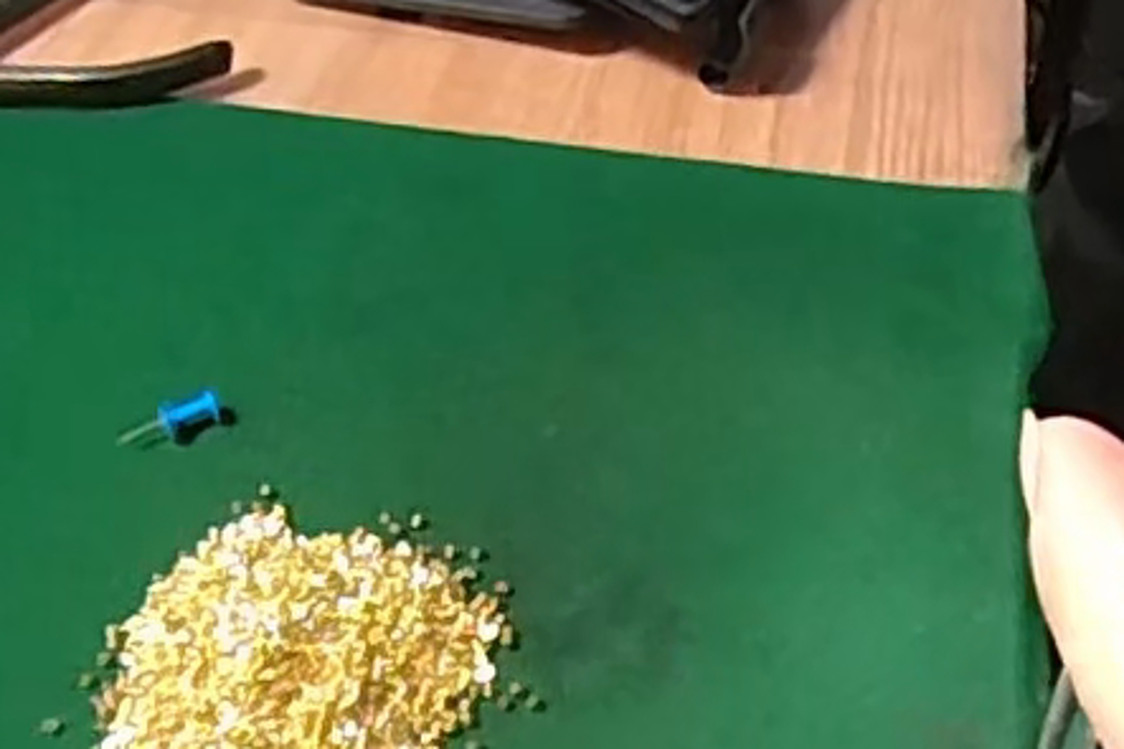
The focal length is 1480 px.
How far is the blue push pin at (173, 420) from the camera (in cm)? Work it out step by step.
Edges: (117, 442), (225, 405)
True span ~ 2.5 cm
Span in the image = sqrt((225 - 117)**2 + (442 - 405)**2) = 114 px
Depth = focal length * true span / span in the image = 1480 * 2.5 / 114 = 32.5 cm
